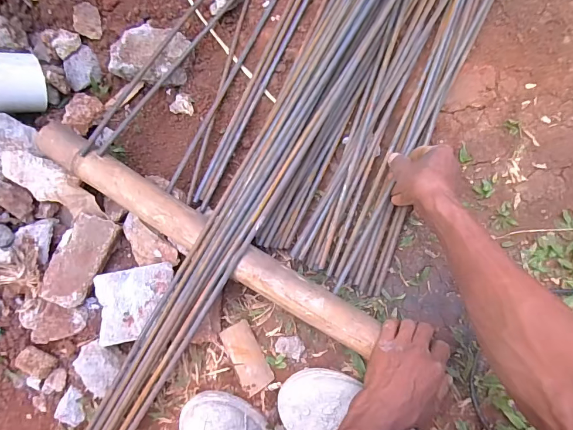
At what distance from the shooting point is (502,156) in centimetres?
51.7

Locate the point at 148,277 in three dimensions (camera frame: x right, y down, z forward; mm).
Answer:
(-190, 87, 512)

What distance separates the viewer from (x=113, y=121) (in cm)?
58.7

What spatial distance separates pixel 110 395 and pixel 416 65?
611mm

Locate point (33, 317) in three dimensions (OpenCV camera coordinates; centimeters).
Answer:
(-36.1, 14.7, 52.9)

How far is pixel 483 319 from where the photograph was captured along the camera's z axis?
0.33 m

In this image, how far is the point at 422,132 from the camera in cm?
51.0

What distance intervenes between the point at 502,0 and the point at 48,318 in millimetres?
801

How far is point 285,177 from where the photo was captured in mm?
517

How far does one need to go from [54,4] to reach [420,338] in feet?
2.37

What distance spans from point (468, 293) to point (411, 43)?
1.206ft

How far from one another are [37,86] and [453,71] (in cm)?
60.8

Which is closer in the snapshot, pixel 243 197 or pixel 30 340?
pixel 243 197

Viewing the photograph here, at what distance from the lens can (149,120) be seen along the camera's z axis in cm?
58.1

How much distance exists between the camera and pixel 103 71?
593 mm

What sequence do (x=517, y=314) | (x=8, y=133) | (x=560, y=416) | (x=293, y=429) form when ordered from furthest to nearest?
(x=8, y=133) > (x=293, y=429) > (x=517, y=314) > (x=560, y=416)

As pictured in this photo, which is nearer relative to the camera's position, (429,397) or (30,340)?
(429,397)

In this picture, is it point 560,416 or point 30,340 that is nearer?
point 560,416

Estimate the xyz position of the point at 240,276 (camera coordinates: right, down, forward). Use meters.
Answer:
(-0.059, 0.079, 0.472)

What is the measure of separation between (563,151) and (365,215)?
0.934 feet

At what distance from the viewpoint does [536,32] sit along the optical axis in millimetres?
527

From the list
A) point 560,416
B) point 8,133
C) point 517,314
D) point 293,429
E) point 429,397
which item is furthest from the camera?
point 8,133

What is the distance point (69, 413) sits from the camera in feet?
1.69
